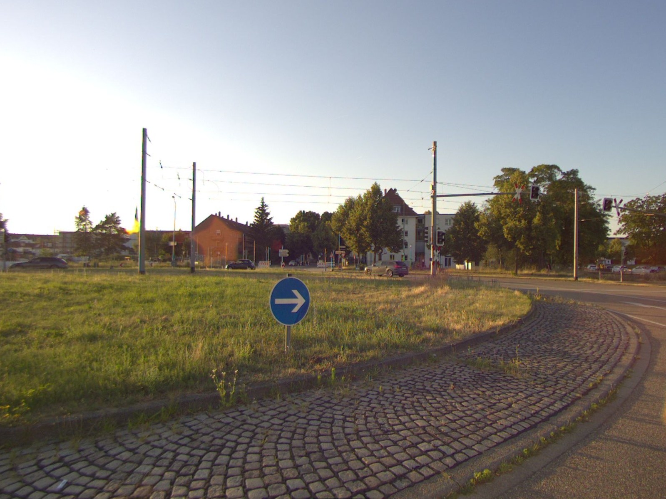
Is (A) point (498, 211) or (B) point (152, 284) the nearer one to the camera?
(B) point (152, 284)

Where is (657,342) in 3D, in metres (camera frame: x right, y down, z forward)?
(5.90, 1.62, 7.40)

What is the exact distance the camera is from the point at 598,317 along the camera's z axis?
9.69 m

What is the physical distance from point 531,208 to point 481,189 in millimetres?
20040

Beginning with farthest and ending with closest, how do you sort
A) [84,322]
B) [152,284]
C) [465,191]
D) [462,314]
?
1. [465,191]
2. [152,284]
3. [462,314]
4. [84,322]

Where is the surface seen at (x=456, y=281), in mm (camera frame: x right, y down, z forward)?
(5780, 1427, 19076)

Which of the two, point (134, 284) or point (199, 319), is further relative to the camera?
point (134, 284)

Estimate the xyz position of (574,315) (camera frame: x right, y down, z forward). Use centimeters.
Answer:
(593, 156, 999)

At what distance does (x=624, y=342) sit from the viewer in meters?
7.06

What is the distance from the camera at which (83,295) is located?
9.93 m

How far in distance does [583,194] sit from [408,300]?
4735 centimetres

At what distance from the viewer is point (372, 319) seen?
752 centimetres

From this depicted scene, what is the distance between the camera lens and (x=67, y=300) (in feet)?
31.0

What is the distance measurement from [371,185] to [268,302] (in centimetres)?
5522

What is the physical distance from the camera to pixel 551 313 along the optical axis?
10.2 m

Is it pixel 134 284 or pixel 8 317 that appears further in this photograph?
pixel 134 284

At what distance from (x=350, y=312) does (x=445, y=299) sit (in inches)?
174

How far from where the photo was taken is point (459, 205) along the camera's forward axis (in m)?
61.4

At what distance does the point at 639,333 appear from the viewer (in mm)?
8316

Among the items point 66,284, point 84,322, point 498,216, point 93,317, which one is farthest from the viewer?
point 498,216

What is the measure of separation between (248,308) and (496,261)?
67.6m

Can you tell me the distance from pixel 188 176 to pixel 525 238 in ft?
115

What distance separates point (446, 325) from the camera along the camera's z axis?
7401mm
